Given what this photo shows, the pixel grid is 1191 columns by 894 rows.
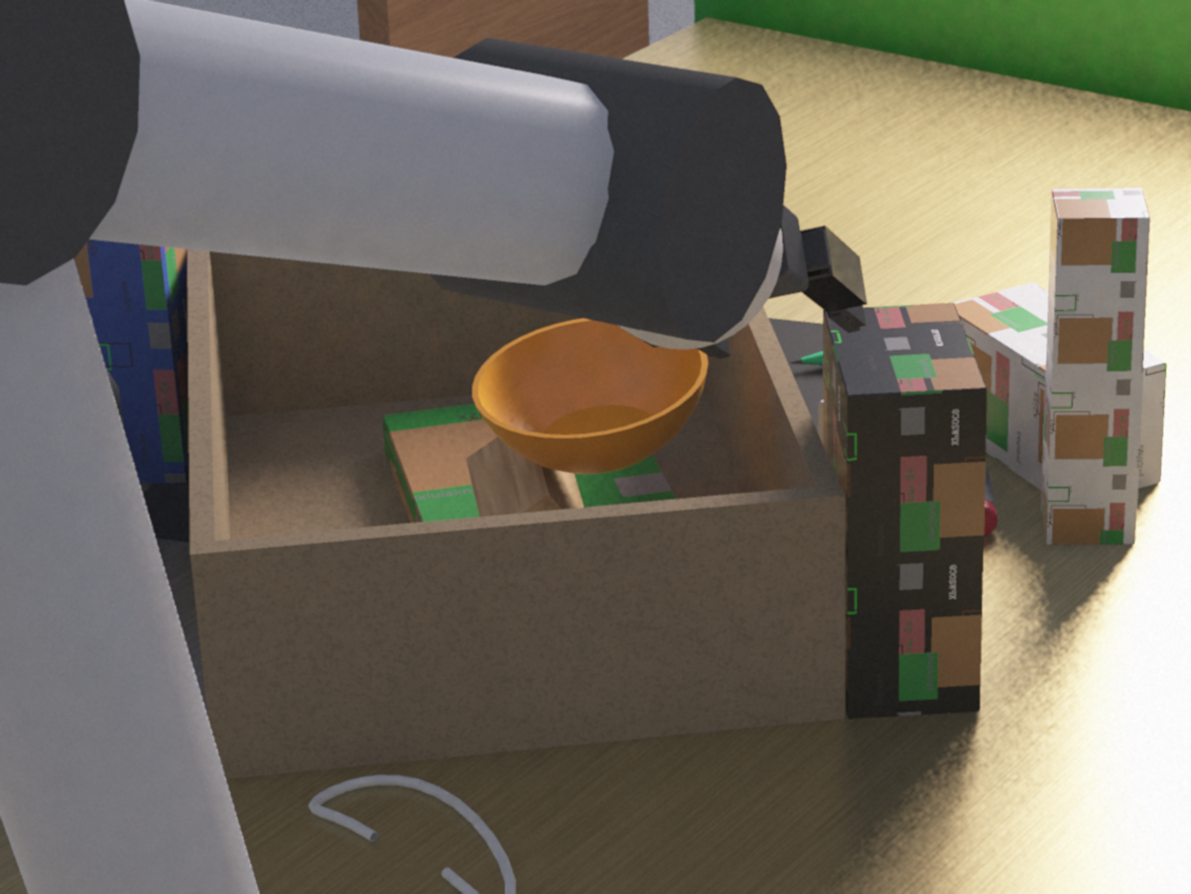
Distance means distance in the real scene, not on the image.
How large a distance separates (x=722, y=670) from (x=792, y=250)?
0.334 m

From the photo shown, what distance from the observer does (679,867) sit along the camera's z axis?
135.4 centimetres

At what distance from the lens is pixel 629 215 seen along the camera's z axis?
3.252 ft

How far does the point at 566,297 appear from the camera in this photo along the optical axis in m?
1.025

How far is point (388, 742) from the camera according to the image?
1435mm

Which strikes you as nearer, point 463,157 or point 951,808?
point 463,157

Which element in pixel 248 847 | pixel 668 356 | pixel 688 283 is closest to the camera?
pixel 688 283

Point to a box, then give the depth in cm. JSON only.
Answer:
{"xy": [1094, 365], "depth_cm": 156.0}

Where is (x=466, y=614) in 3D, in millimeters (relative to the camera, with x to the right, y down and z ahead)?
(-59, 77, 1410)

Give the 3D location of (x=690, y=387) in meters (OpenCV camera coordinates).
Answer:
(0.048, -0.030, 1.544)

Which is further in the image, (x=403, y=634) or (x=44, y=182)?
(x=403, y=634)

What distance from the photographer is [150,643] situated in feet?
2.924

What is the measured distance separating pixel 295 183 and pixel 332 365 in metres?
0.895

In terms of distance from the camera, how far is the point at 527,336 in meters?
1.576

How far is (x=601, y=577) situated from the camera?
1410mm

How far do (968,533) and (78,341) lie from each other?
2.178 feet

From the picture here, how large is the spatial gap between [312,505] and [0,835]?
0.334 meters

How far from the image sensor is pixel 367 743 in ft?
4.704
